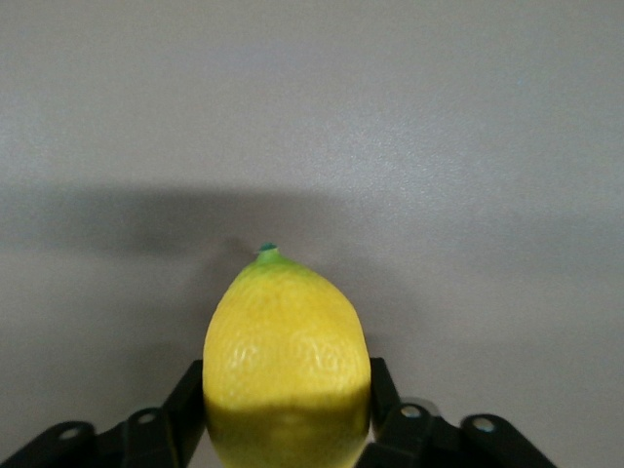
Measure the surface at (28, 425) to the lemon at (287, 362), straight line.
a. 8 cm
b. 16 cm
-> b.
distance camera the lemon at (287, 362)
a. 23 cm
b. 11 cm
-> b.
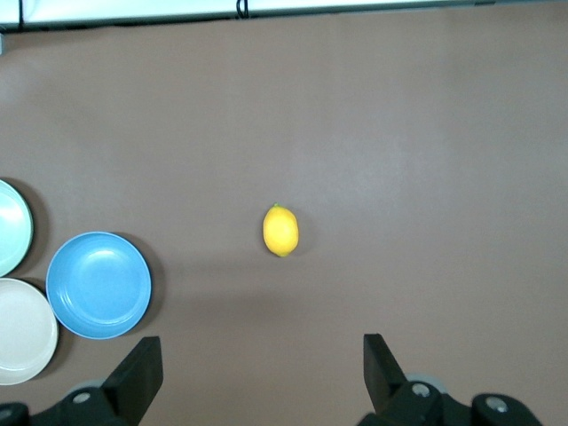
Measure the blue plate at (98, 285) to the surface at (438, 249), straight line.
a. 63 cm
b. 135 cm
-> a.
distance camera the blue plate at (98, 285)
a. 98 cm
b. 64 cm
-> b.
